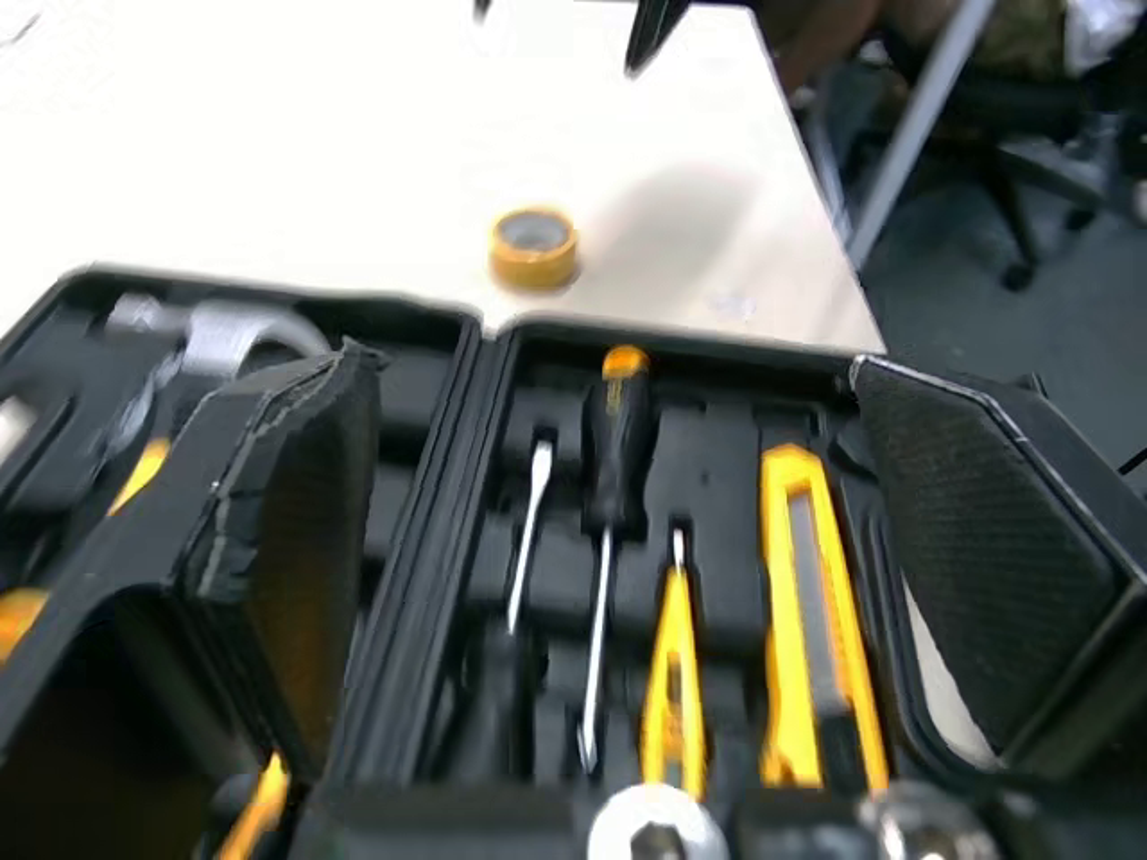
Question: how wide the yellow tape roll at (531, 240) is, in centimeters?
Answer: around 4.6 centimeters

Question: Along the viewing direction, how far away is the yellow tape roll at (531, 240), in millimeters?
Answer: around 393 millimeters

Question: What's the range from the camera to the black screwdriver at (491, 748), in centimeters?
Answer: around 19.1 centimeters

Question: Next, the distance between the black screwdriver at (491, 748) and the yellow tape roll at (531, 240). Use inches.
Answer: around 11.0 inches

